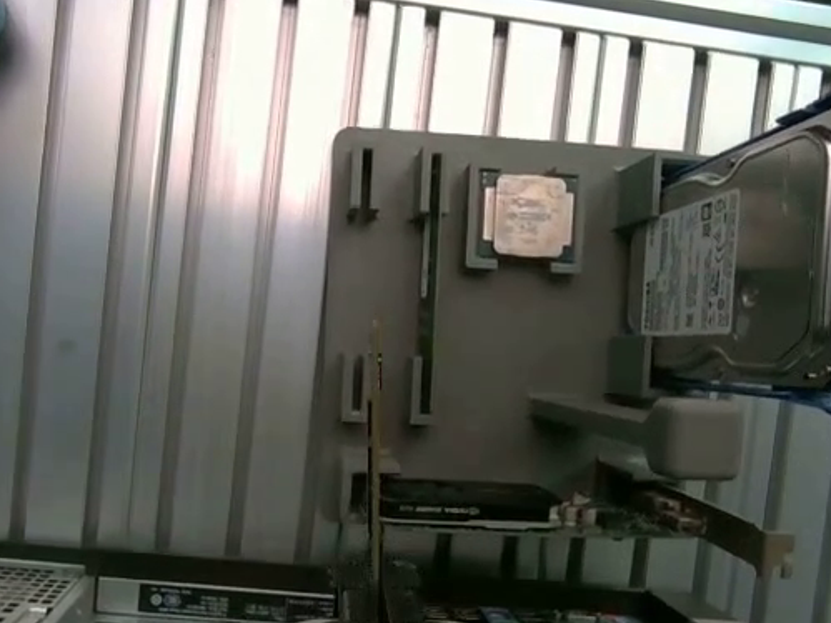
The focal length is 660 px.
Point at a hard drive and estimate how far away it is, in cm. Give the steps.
Position in the image: (751, 267)
Edges: (751, 140), (751, 383)
Size in pixels = 383 - 140 = 243 px
True size ≈ 10.3 cm
Distance = focal length × true size / size in pixels = 660 × 10.3 / 243 = 28.0 cm
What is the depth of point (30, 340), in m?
0.35
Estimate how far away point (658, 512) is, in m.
0.32
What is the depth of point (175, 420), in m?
0.36
